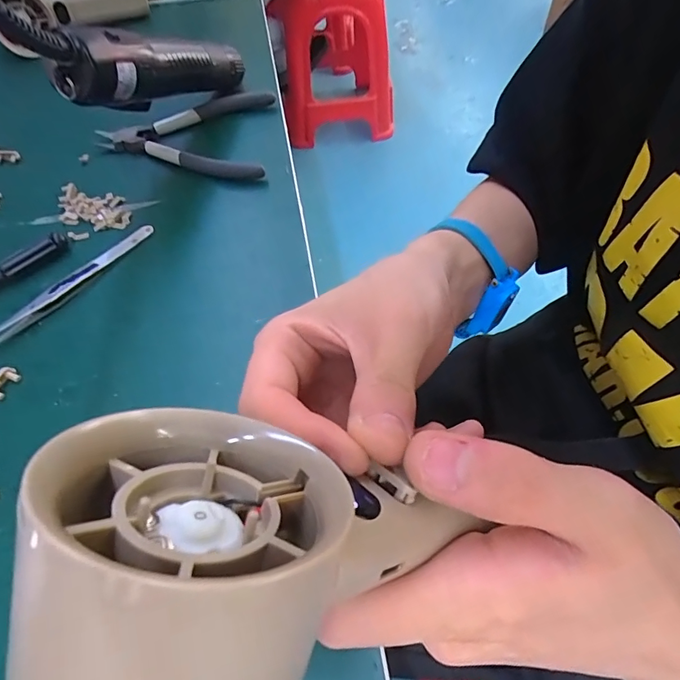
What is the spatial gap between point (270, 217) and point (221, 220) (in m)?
0.036

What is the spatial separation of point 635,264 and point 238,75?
14.13 inches

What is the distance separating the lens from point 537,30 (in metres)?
2.017

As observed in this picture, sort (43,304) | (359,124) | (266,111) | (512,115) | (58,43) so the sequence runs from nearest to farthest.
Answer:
(58,43)
(43,304)
(512,115)
(266,111)
(359,124)

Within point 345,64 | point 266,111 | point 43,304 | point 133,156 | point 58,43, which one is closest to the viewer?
point 58,43

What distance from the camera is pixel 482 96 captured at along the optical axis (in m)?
1.707

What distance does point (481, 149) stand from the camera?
1.177 ft

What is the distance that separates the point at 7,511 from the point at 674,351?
34.4 cm

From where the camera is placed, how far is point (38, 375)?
24.8cm

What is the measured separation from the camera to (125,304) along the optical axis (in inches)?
10.83

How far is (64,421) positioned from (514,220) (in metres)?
0.301

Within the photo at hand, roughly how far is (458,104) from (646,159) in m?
1.702

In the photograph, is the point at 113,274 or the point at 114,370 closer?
the point at 114,370

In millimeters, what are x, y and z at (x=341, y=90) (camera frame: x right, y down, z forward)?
(6, -1094, 1972)

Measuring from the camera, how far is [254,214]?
0.326 m

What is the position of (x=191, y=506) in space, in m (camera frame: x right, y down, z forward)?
(-0.030, 0.034, 0.088)

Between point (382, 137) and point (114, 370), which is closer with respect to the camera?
point (114, 370)

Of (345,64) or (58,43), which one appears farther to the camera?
(345,64)

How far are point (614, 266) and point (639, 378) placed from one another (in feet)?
0.216

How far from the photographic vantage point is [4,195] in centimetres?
33.8

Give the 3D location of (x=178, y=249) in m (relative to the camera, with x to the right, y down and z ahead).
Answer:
(-0.113, -0.063, 0.309)

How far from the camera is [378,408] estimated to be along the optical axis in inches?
5.23

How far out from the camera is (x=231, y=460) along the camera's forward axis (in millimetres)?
108
